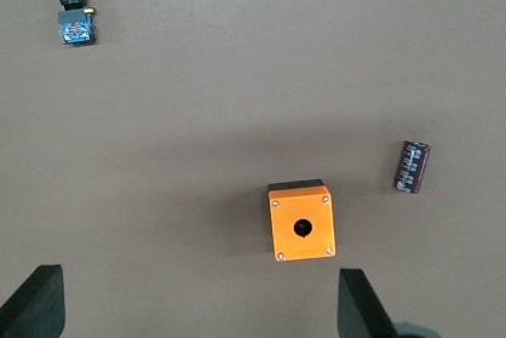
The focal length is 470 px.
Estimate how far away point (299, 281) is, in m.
0.626
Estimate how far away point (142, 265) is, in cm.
62.8
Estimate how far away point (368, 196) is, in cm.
60.7
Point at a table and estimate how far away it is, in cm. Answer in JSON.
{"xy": [196, 294], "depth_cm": 63.2}
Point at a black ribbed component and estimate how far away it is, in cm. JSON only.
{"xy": [410, 167], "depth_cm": 57.7}
